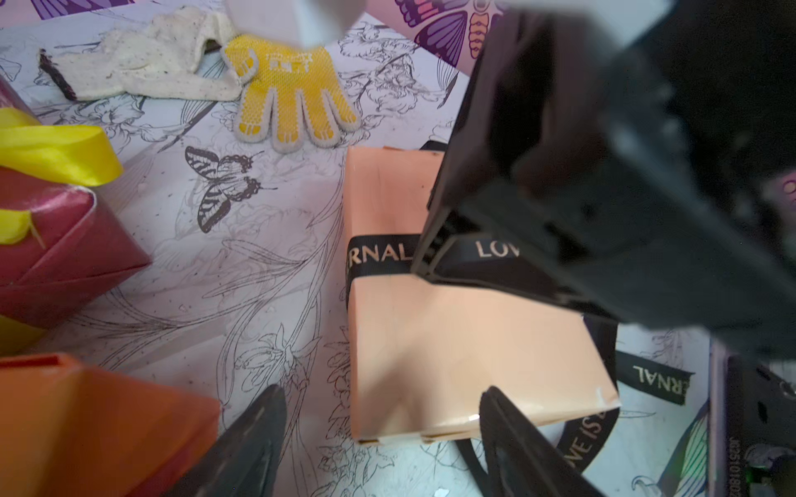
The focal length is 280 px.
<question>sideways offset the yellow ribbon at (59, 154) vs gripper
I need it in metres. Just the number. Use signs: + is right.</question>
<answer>-0.146</answer>
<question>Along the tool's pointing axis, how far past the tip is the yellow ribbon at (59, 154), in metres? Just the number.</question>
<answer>0.066</answer>
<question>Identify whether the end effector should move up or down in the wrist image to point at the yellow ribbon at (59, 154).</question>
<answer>up</answer>
